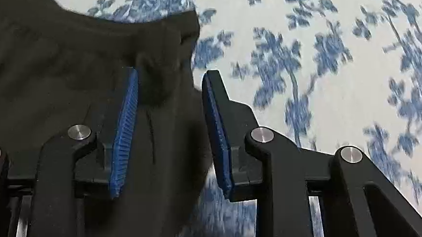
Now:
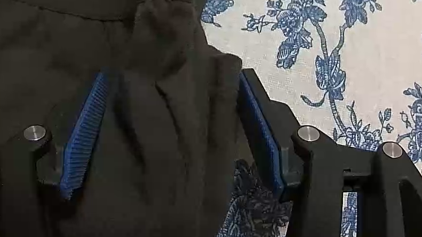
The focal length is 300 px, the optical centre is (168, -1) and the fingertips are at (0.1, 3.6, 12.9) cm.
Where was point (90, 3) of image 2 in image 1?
[104, 43]
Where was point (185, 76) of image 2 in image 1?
[171, 111]
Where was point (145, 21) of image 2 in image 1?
[142, 65]
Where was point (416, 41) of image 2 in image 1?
[382, 88]
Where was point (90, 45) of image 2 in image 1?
[103, 77]
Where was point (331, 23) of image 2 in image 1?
[304, 73]
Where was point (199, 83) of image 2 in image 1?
[183, 117]
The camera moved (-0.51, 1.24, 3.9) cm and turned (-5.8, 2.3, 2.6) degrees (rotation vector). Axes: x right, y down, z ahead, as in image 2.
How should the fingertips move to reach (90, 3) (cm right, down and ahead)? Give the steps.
Same point in image 1: (104, 43)
Lens distortion: too large to triangulate
Estimated depth: about 14.6 cm
Right of the camera = (x - centre x) * depth / focal length = (90 - 168) * 14.6 / 300 = -3.8 cm
Down from the camera = (y - centre y) * depth / focal length = (3 - (-1)) * 14.6 / 300 = 0.2 cm
From the fingertips = (right, down, depth) - fingertips = (-3.8, 0.2, 14.6) - (0.1, 3.6, 12.9) = (-3.9, -3.4, 1.7) cm
Between the fingers? no
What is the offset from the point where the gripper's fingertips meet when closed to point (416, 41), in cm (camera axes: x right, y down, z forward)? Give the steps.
Same point in image 1: (382, 88)
Lens distortion: too large to triangulate
Estimated depth: about 12.8 cm
Right of the camera: about 14.4 cm
Down from the camera: about 2.5 cm
From the fingertips = (right, down, depth) - fingertips = (14.4, 2.5, 12.8) - (0.1, 3.6, 12.9) = (14.3, -1.1, -0.1) cm
Between the fingers? no
